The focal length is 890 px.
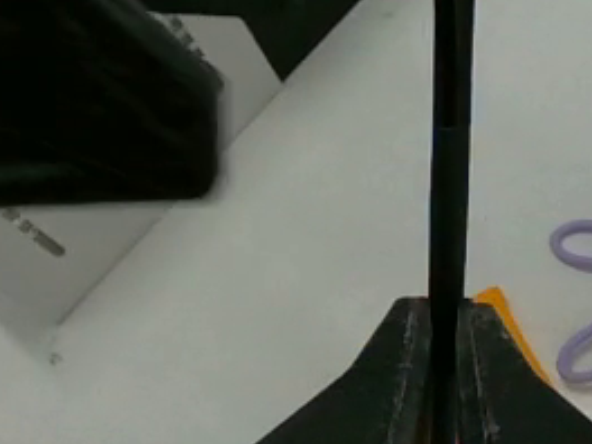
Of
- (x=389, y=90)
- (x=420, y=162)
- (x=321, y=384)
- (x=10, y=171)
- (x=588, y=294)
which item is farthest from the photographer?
(x=389, y=90)

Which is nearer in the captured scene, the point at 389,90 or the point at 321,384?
the point at 321,384

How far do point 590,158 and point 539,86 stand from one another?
5.6 cm

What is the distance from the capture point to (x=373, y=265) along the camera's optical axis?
45.6 centimetres

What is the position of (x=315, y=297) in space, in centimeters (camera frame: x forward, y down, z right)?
(46.1, 3.8, 1.1)

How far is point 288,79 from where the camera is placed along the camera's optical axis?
0.541 metres

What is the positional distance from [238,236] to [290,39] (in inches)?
4.79

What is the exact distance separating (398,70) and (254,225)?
12.3 centimetres

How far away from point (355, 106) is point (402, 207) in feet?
0.255

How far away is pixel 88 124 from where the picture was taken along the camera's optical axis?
0.083 meters

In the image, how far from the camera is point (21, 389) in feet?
1.649

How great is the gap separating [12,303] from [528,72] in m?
0.320

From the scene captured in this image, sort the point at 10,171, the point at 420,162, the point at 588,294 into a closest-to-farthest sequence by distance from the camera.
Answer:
the point at 10,171 → the point at 588,294 → the point at 420,162

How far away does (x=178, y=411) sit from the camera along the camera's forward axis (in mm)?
459

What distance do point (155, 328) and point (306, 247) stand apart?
9.0cm

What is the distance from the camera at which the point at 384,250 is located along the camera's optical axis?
45.9 cm

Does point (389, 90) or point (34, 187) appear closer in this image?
point (34, 187)

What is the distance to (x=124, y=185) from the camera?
0.086 metres

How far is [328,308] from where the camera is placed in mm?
455

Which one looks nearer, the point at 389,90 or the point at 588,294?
the point at 588,294

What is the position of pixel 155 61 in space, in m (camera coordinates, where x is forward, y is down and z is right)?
(0.081, -0.014, -0.012)

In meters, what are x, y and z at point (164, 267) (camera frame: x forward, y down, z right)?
(0.506, 0.025, -0.070)

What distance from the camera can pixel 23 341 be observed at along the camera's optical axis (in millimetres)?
518
